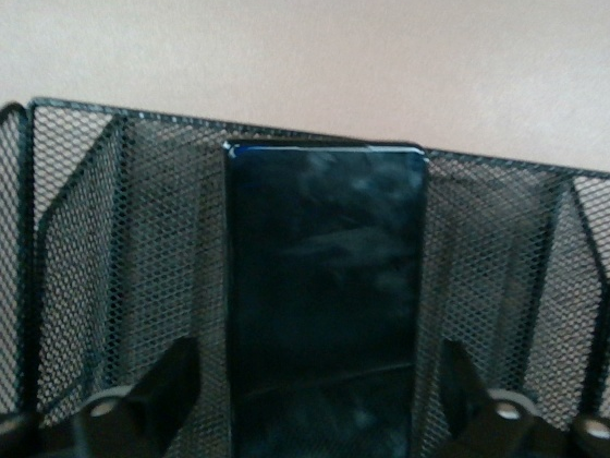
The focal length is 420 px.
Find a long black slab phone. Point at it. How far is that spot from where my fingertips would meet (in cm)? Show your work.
Where the fingertips would meet: pixel (323, 351), depth ≈ 16.4 cm
Long black slab phone: pixel (324, 294), depth ≈ 13.2 cm
Ahead = object depth − fingertip depth = 13.2 − 16.4 = -3.2 cm
Right of the fingertips ≈ 0.2 cm
Down from the fingertips ≈ -2.9 cm
Total distance = √(ahead² + right² + down²) = √((-3.2)² + 0.2² + (-2.9)²) = 4.3 cm
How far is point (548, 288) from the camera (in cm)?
23.2
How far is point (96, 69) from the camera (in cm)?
21.8
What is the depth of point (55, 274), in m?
0.18
